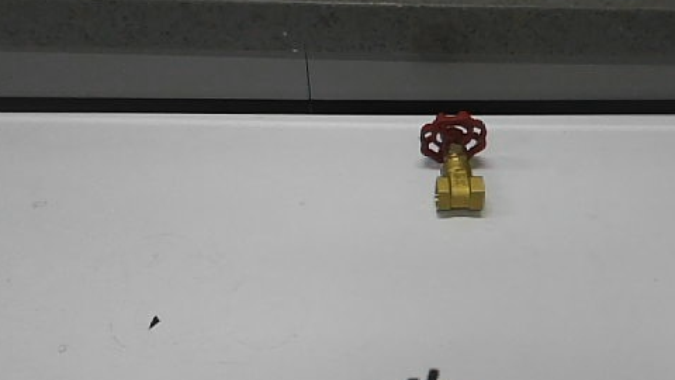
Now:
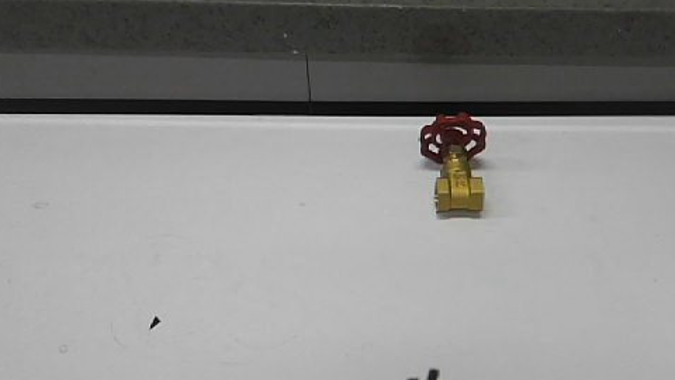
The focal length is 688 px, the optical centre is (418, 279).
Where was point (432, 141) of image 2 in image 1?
[432, 140]
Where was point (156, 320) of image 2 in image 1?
[156, 319]
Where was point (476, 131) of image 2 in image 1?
[476, 130]
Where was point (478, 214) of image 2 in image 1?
[479, 213]
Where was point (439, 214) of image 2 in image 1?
[439, 213]
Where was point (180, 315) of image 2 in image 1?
[180, 315]
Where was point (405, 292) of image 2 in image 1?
[407, 291]
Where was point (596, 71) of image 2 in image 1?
[598, 70]
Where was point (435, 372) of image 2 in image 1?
[435, 372]
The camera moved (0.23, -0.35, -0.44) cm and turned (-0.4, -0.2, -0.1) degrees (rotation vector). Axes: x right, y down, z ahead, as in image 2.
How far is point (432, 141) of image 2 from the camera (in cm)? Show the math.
Match in image 1: (432, 140)
Lens distortion: small
Corrected for the turn = (432, 140) rotated by (0.4, 0.2, 0.1) degrees = (435, 135)
Parallax in y = 135 − 141 = -6 px, too small to triangulate
Estimated depth ≈ 52.8 cm
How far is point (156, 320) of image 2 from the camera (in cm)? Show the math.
Match in image 1: (156, 319)
Lens distortion: small
Corrected for the turn = (156, 319) rotated by (0.4, 0.2, 0.1) degrees = (159, 314)
Parallax in y = 314 − 320 = -6 px, too small to triangulate
Estimated depth ≈ 42.5 cm
